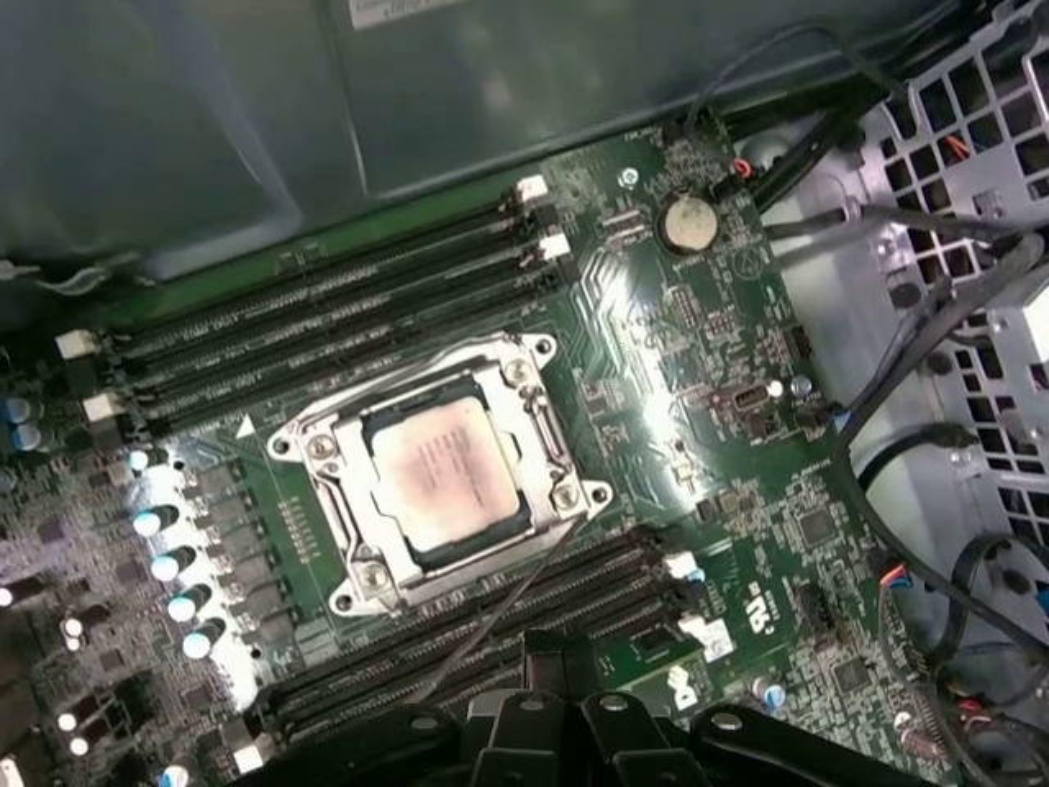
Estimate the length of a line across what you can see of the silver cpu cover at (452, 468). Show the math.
Real span ~ 8.3 cm
Edges: (327, 518), (559, 427)
Span in pixels = sqrt((559 - 327)**2 + (518 - 427)**2) = 249 px
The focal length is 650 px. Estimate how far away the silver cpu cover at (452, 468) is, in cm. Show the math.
Distance from the camera = focal length * real span / span in pixels = 650 * 8.3 / 249 = 21.7 cm
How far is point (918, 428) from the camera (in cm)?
26.7
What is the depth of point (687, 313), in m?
0.239
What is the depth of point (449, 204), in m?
0.224
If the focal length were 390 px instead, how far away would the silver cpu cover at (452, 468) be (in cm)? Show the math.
Distance from the camera = focal length * real span / span in pixels = 390 * 8.3 / 249 = 13.0 cm
